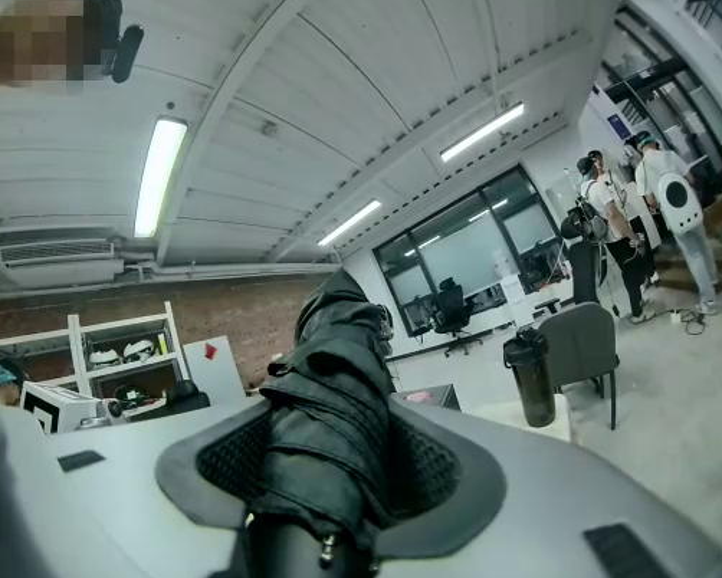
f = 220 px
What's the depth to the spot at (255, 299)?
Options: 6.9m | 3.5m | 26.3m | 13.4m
3.5m
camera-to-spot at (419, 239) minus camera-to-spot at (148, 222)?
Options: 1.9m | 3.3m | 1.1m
3.3m
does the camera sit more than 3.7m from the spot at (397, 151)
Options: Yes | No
No
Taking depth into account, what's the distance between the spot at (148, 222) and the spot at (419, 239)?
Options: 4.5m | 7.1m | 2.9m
4.5m
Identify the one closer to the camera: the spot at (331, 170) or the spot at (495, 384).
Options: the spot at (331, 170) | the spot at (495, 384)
the spot at (495, 384)
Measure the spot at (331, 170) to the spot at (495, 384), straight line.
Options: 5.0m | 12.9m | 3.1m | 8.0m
3.1m
